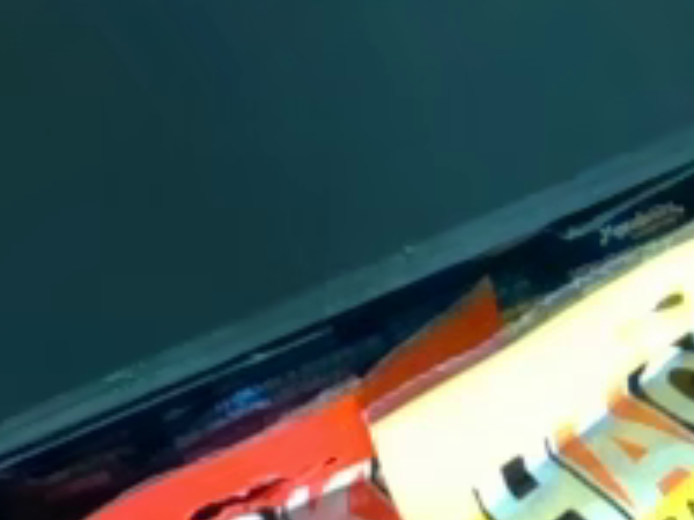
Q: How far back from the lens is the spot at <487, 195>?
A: 7.1 inches
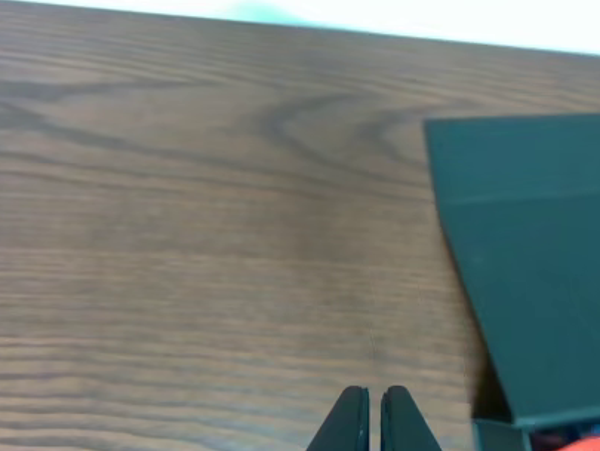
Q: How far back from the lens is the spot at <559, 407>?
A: 10.0 inches
